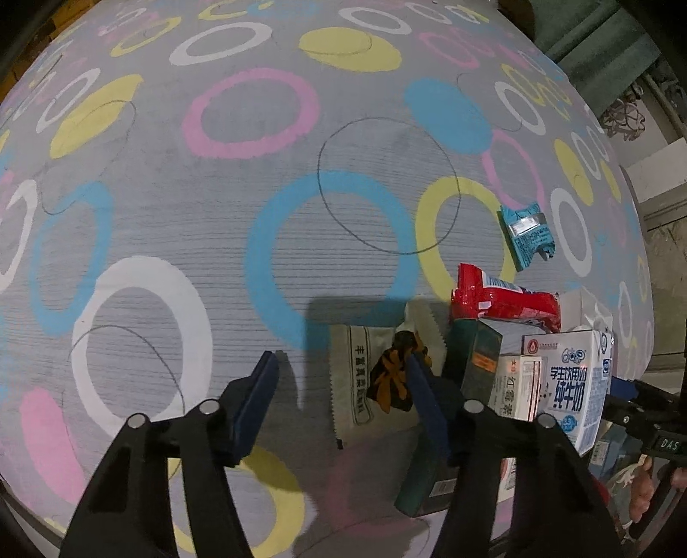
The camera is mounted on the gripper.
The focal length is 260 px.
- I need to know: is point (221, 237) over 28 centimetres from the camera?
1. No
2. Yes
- 1. No
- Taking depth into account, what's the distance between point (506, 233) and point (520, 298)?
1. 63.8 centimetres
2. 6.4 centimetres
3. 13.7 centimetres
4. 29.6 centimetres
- 2. 6.4 centimetres
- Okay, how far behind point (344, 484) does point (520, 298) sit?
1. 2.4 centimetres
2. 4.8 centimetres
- 1. 2.4 centimetres
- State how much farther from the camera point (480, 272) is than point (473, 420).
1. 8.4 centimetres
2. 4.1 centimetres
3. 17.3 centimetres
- 1. 8.4 centimetres
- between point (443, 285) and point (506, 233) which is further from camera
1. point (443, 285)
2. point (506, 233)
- 2. point (506, 233)
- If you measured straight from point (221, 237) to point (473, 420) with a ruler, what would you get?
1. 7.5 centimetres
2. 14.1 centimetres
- 2. 14.1 centimetres
